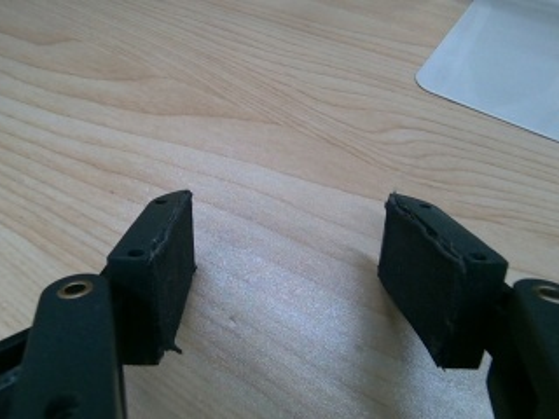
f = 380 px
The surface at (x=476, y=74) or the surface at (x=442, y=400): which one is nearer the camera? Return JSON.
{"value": "surface at (x=442, y=400)"}

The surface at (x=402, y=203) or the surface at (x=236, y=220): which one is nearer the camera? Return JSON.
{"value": "surface at (x=402, y=203)"}

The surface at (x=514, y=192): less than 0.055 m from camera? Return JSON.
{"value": false}

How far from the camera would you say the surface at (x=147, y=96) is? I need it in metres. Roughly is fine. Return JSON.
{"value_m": 0.15}

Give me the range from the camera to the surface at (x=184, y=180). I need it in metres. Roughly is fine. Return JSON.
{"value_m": 0.12}

